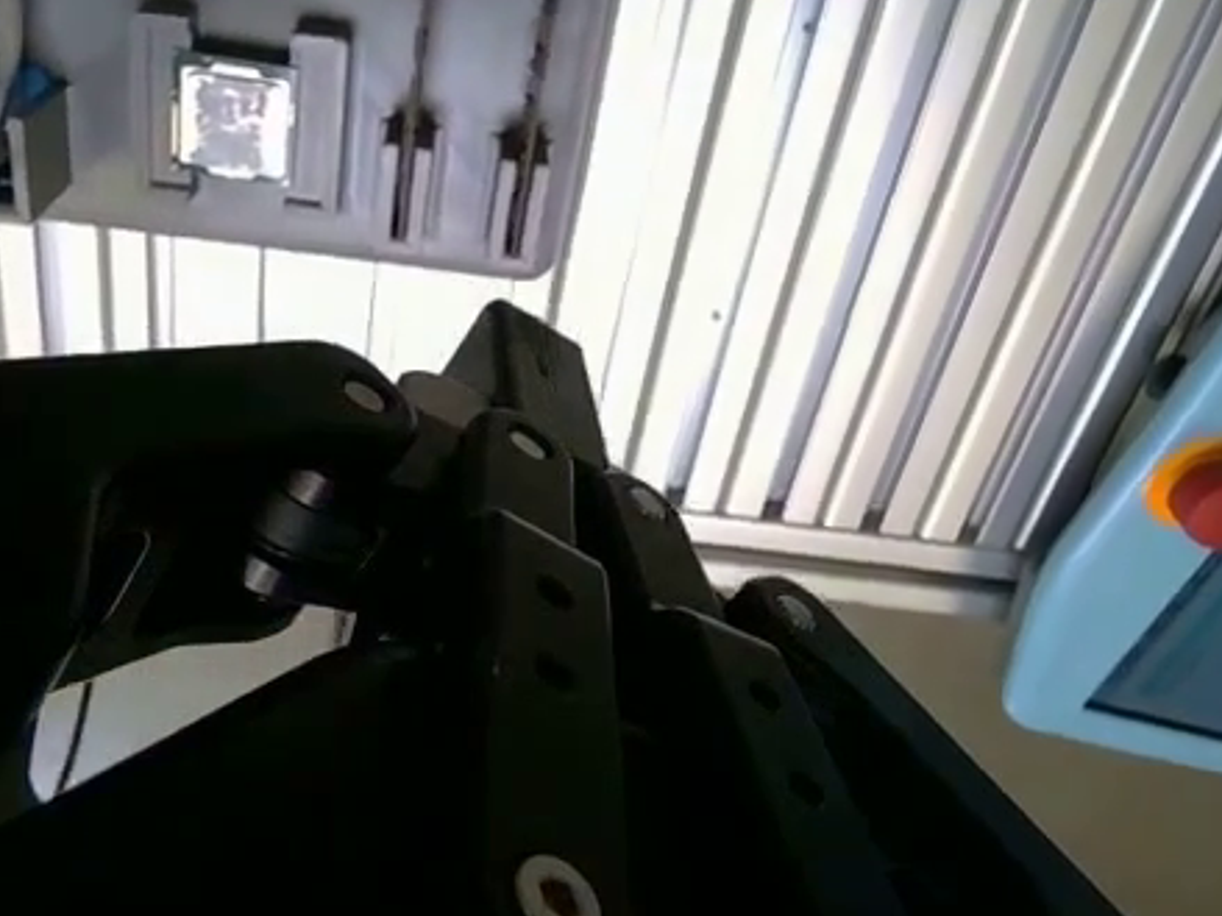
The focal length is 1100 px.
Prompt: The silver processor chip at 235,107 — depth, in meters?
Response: The camera is 0.333 meters from the silver processor chip at 235,107.

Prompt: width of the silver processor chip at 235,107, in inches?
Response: It's about 1.4 inches across.

